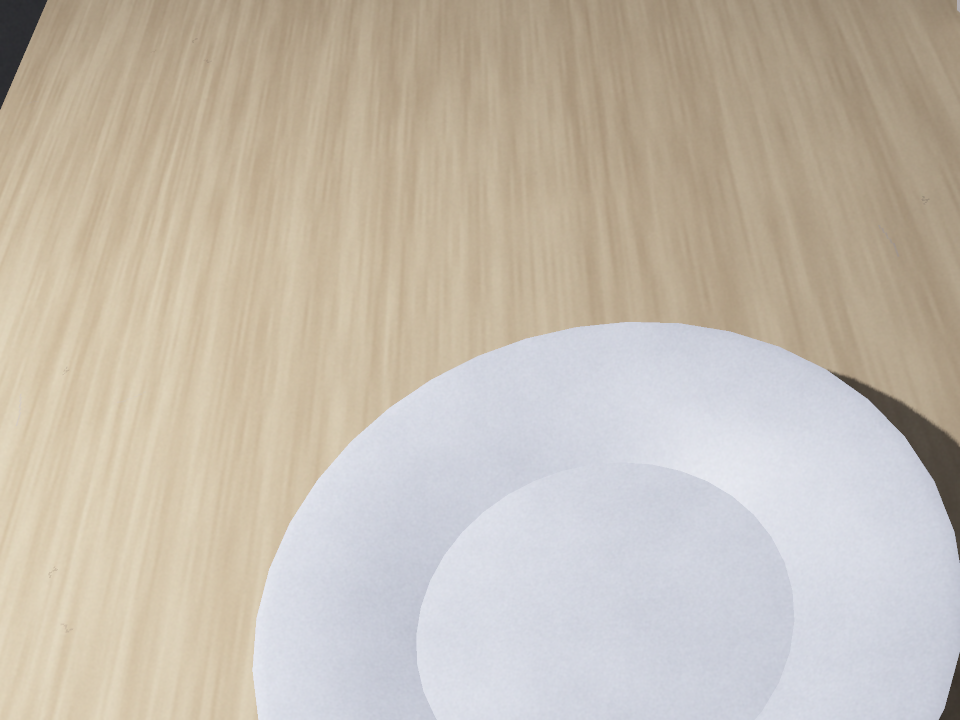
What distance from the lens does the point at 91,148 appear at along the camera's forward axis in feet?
1.533

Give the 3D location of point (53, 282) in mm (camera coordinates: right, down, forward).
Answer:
(-139, -25, 416)

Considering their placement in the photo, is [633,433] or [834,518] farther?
[633,433]

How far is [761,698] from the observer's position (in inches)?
9.90

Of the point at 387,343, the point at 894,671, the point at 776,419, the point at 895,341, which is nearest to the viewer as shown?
the point at 894,671

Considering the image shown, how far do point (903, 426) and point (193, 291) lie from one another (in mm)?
215

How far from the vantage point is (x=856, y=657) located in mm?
244

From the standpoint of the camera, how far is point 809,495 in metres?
0.274

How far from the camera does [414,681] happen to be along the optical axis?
0.274 m

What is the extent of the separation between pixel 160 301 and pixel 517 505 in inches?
6.02

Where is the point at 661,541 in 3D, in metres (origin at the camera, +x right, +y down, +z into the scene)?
(0.040, 0.040, 0.282)

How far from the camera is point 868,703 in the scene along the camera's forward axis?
0.771 ft

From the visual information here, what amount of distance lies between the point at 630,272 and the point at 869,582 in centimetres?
12.3

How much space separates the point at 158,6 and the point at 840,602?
39.6 centimetres

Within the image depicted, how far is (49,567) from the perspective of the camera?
33.0cm

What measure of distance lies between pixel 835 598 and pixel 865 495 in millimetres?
23

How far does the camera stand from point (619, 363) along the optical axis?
0.307 meters

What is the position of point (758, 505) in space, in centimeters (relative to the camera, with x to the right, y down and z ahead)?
(6.1, 3.2, 28.1)

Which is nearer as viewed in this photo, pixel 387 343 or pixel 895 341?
pixel 895 341

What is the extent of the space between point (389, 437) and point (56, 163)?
22.7cm

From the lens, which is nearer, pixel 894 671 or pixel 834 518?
pixel 894 671

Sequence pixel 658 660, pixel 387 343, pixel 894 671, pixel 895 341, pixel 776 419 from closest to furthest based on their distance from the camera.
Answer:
1. pixel 894 671
2. pixel 658 660
3. pixel 776 419
4. pixel 895 341
5. pixel 387 343

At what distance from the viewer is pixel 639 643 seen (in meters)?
0.267
